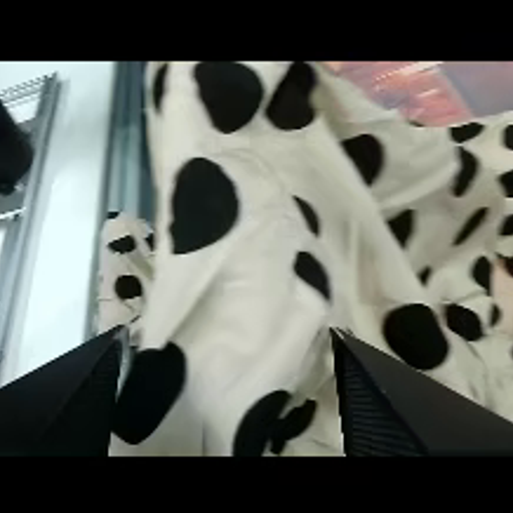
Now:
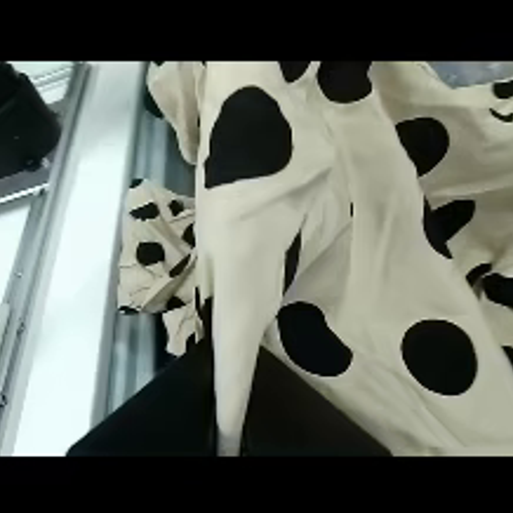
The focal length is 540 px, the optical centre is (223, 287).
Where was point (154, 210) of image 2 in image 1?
[130, 243]
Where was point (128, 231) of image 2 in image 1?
[106, 264]
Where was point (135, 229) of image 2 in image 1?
[113, 262]
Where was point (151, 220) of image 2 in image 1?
[129, 253]
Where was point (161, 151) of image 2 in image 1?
[134, 178]
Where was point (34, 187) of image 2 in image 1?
[8, 212]
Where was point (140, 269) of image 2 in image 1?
[119, 303]
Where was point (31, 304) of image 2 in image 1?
[10, 333]
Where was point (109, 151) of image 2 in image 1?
[82, 176]
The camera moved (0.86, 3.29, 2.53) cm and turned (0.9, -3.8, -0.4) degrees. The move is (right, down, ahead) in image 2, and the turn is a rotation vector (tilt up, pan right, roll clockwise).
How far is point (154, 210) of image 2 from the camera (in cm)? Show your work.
Match in image 1: (130, 243)
Lens distortion: small
With the camera's turn undone = (130, 243) rotated by (-0.9, 3.8, 0.4) degrees = (167, 251)
Shift in y = 251 - 210 = 41 px
Pixels from centre = 251 - 287 = -36 px
Depth = (focal length × move down - pixels from centre × move ahead) / shift = (540 × 3.29 - (-36) × 2.53) / 41 = (1776.6 - (-91.08)) / 41 = 1867.68 / 41 = 45.6 cm
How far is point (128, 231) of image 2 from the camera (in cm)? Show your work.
Match in image 1: (106, 264)
Lens distortion: small
With the camera's turn undone = (106, 264) rotated by (-0.9, 3.8, 0.4) degrees = (143, 272)
Shift in y = 272 - 231 = 41 px
Pixels from centre = 272 - 287 = -15 px
Depth = (focal length × move down - pixels from centre × move ahead) / shift = (540 × 3.29 - (-15) × 2.53) / 41 = (1776.6 - (-37.95)) / 41 = 1814.55 / 41 = 44.3 cm
